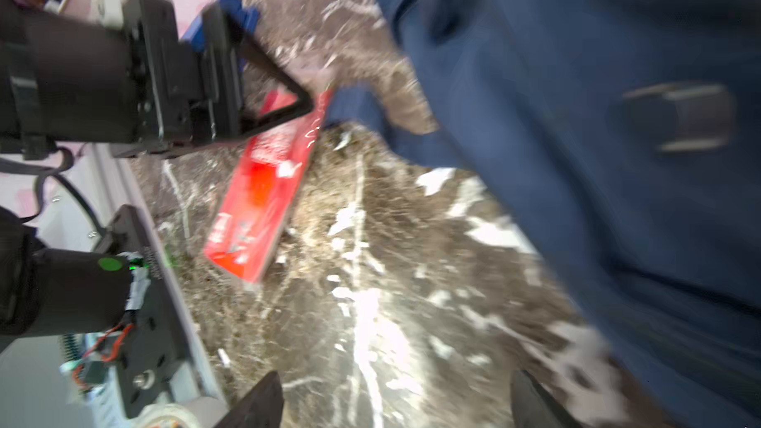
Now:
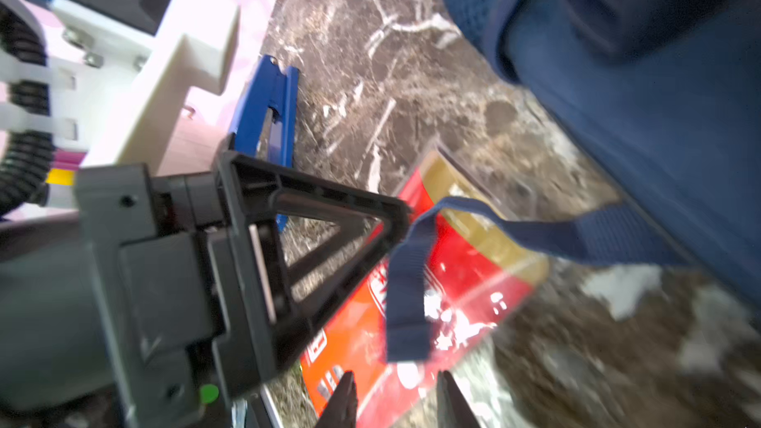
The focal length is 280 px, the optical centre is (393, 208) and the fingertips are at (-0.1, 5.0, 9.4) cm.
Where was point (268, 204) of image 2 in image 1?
[240, 44]
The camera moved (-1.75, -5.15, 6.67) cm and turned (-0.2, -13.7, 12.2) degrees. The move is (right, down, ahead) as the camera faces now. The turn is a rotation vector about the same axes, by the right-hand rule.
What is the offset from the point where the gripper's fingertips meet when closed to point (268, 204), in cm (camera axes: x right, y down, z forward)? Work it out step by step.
Same point in image 1: (240, 44)
Lens distortion: small, but non-square pixels can throw off triangulation
Depth by eye: about 8.9 cm
Right of the camera = (x - centre x) * depth / focal length = (268 - 393) * 8.9 / 280 = -4.0 cm
Down from the camera = (y - centre y) * depth / focal length = (204 - 208) * 8.9 / 280 = -0.1 cm
From the fingertips = (right, down, depth) - fingertips = (-4.0, -0.1, 8.9) - (-0.1, 5.0, 9.4) = (-3.9, -5.1, -0.5) cm
Would closing now pinch that exact spot? no
